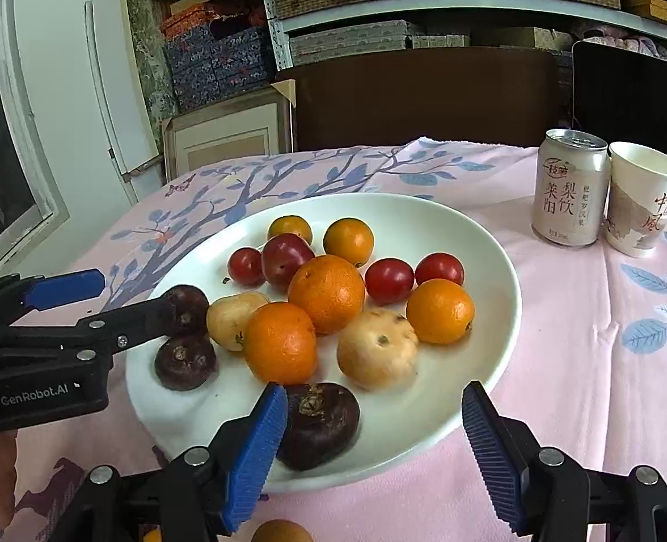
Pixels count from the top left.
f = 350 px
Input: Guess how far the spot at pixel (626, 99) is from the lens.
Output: That's 22.7 inches.
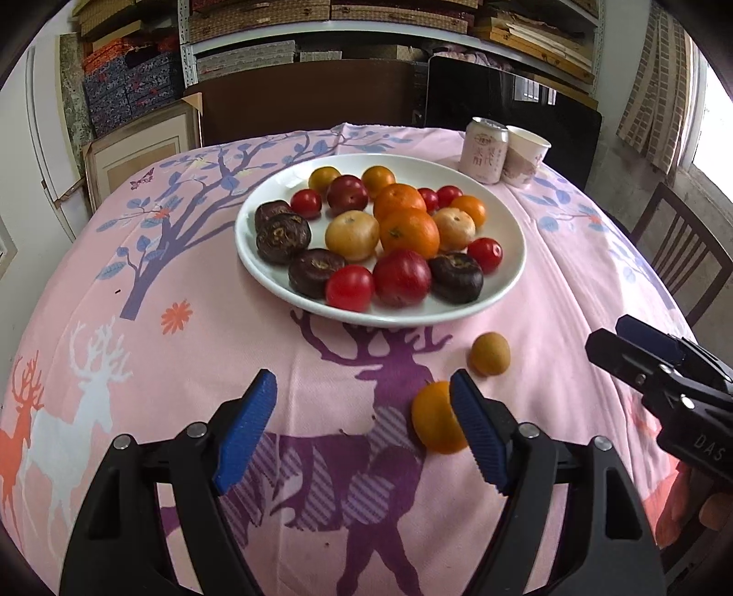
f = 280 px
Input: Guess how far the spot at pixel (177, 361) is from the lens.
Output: That's 6.5 inches.
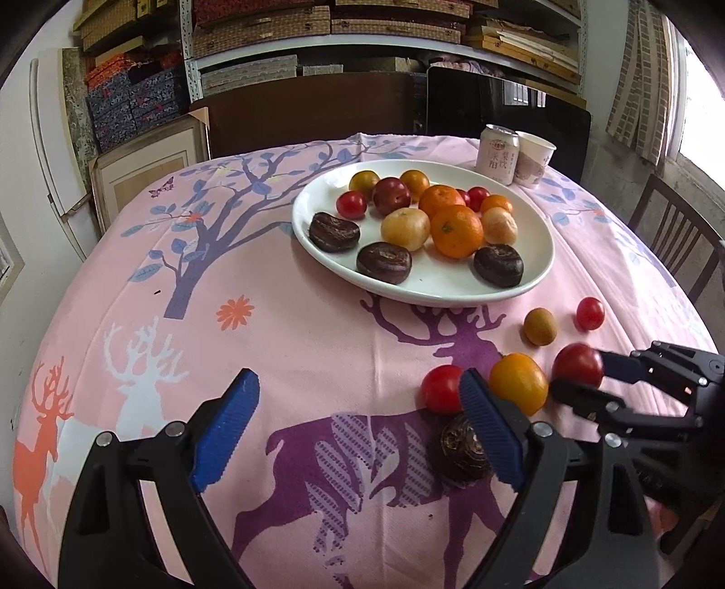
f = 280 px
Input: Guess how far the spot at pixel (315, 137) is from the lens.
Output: That's 37.5 inches.
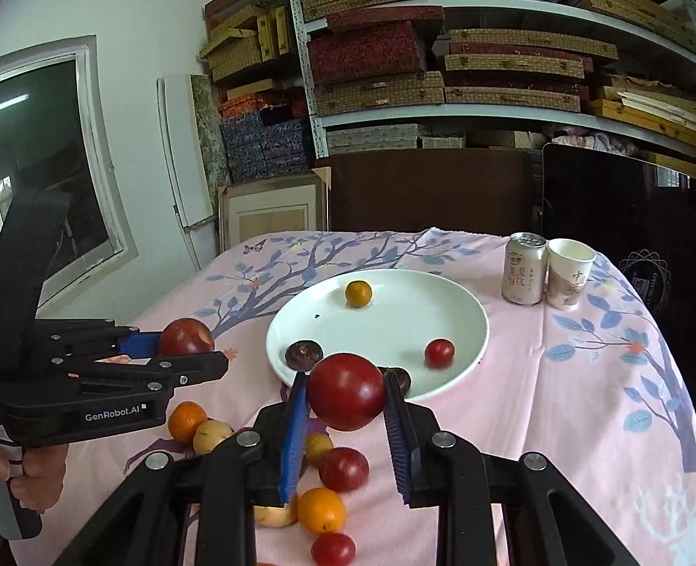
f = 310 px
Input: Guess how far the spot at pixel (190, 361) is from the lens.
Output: That's 6.1 inches.
